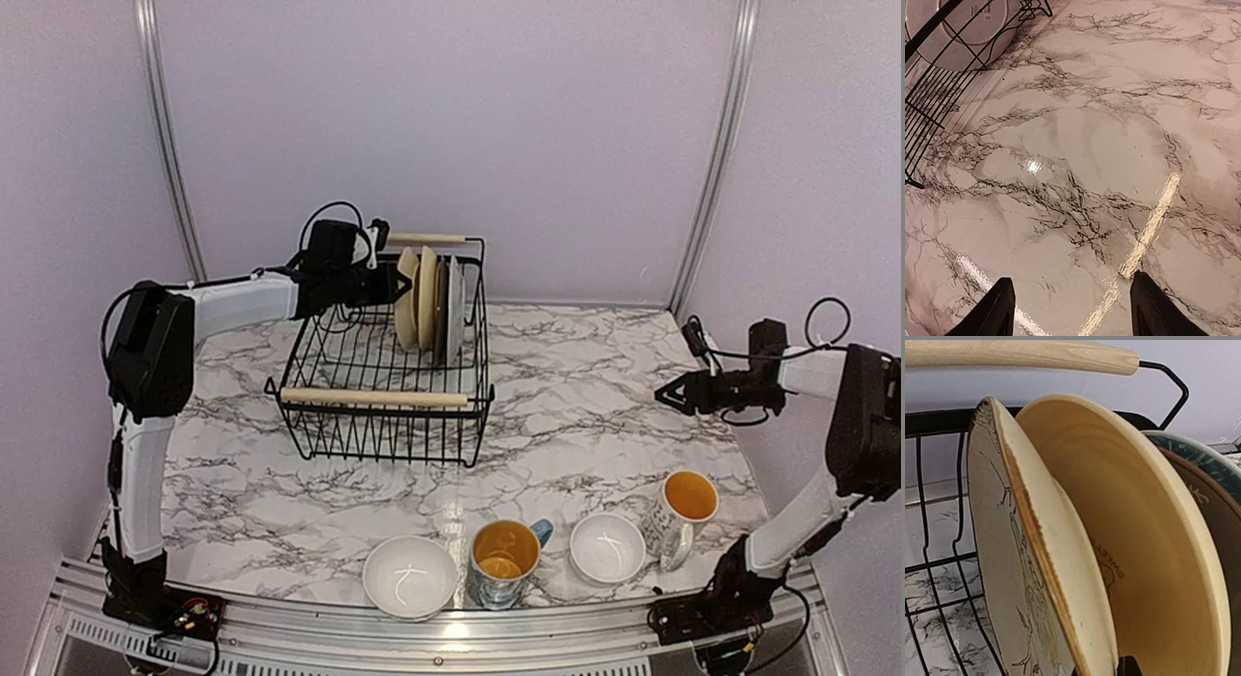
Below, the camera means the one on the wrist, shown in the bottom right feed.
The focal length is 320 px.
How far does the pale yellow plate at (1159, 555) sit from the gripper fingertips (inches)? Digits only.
1.7

